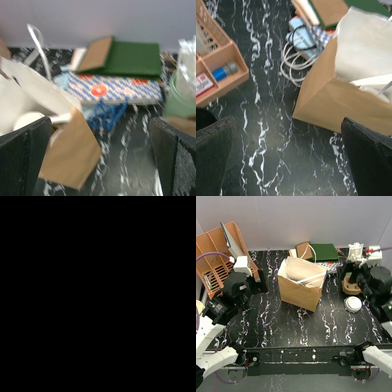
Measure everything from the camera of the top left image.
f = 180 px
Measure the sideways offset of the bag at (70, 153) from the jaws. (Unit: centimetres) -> 6 cm to the left
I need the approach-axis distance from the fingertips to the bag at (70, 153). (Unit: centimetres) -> 4 cm
